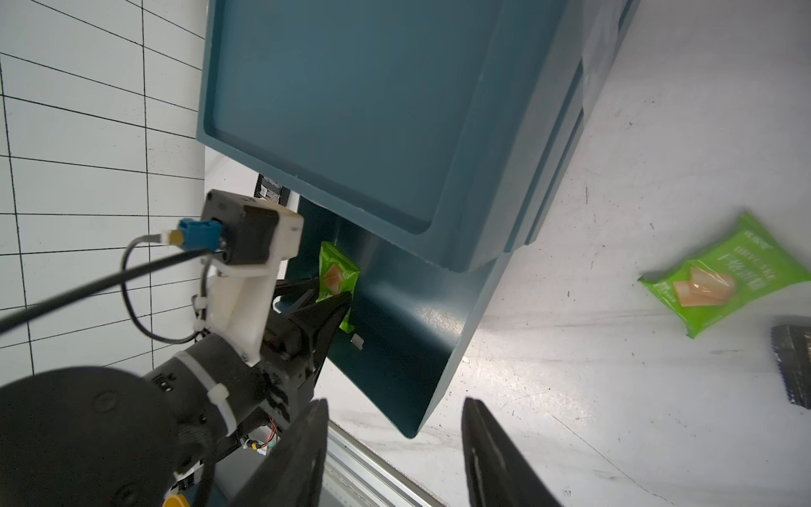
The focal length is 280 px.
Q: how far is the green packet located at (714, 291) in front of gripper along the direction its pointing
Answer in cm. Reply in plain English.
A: Still 11.1cm.
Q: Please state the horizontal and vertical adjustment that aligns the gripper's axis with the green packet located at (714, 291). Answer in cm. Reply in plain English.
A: It's 22.8cm right and 2.6cm down.
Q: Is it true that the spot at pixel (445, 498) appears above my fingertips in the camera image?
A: No.
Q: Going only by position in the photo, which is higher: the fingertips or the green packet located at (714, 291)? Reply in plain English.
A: In the photo, the green packet located at (714, 291) appears higher than the fingertips.
